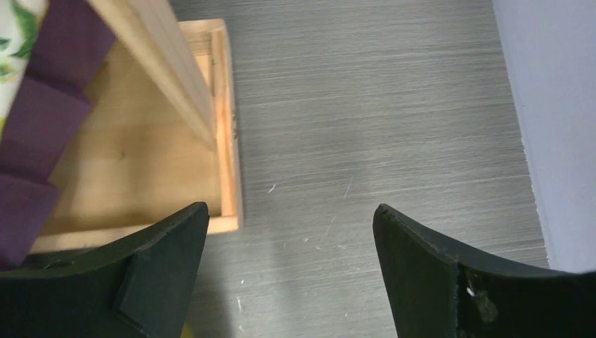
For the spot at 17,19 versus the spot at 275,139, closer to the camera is the spot at 17,19.
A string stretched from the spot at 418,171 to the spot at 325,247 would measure 15 centimeters.
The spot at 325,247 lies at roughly 36 centimeters from the camera.
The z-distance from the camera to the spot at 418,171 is 38 centimeters.
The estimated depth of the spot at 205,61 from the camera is 37 centimeters.
